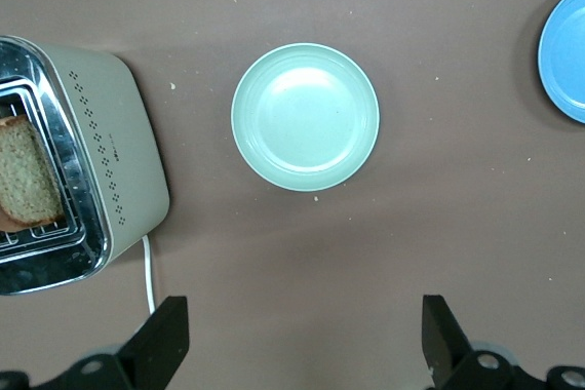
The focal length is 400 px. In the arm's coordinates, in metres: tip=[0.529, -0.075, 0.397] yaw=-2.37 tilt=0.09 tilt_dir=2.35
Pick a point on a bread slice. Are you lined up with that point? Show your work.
Bread slice: pixel (31, 200)
Where the gripper would land: (324, 146)
Offset right in the image ≈ -0.274 m
Offset up in the image ≈ -0.017 m
Image right, in the arm's axes = (cos(yaw), sin(yaw)) = (cos(-2.37), sin(-2.37)) = (-0.717, -0.697)
Image up, in the arm's axes = (-sin(yaw), cos(yaw)) = (0.697, -0.717)
Move = offset right × image right + offset up × image up = -0.274 × (-0.717, -0.697) + (-0.017) × (0.697, -0.717) = (0.185, 0.203) m
New position = tip + move = (0.529, -0.075) + (0.185, 0.203) = (0.714, 0.128) m
Length of the move = √(0.185² + 0.203²) = 0.275 m
Lined up (within 0.02 m)? 0.275 ≥ 0.02, so no
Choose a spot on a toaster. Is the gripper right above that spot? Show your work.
Toaster: pixel (78, 96)
Where the gripper would land: (324, 146)
Offset right in the image ≈ -0.243 m
Offset up in the image ≈ 0.079 m
Image right, in the arm's axes = (cos(yaw), sin(yaw)) = (cos(-2.37), sin(-2.37)) = (-0.717, -0.697)
Image up, in the arm's axes = (-sin(yaw), cos(yaw)) = (0.697, -0.717)
Move = offset right × image right + offset up × image up = -0.243 × (-0.717, -0.697) + 0.079 × (0.697, -0.717) = (0.229, 0.113) m
New position = tip + move = (0.529, -0.075) + (0.229, 0.113) = (0.758, 0.038) m
Length of the move = √(0.229² + 0.113²) = 0.255 m
Lined up (within 0.02 m)? 0.255 ≥ 0.02, so no
